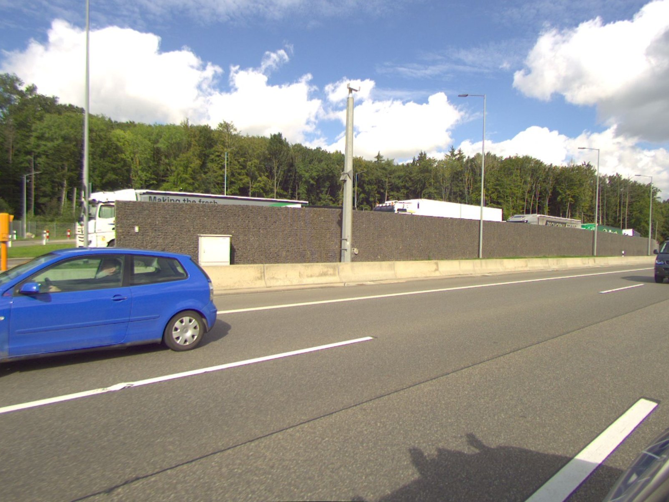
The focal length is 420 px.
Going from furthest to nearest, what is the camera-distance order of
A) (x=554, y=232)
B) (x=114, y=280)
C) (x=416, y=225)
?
(x=554, y=232) → (x=416, y=225) → (x=114, y=280)

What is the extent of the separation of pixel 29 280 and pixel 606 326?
977cm

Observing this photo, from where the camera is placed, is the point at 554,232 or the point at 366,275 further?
the point at 554,232

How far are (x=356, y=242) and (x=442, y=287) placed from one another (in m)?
7.73

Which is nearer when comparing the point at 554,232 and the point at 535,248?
the point at 535,248

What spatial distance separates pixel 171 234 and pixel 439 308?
11891 mm

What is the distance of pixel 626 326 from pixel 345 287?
28.4ft

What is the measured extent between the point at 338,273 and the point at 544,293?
7311mm

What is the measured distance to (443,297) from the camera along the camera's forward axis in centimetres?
1252

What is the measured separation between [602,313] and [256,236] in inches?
539

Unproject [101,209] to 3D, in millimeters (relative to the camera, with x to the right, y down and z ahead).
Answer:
(-12876, -2195, 22514)

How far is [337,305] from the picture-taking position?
10.5m

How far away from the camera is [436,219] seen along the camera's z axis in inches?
1087

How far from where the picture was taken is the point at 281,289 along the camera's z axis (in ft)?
45.5

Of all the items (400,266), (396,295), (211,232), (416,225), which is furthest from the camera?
(416,225)

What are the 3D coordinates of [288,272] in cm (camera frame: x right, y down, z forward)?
(-169, 73, 1507)

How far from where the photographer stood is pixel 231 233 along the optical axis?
18489 mm

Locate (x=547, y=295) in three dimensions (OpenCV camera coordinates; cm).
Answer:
(664, 134, 1315)

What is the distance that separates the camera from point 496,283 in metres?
18.0

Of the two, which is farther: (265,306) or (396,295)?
(396,295)

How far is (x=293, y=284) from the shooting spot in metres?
14.8

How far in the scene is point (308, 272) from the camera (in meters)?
15.7

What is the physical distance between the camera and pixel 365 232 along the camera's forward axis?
2322 centimetres
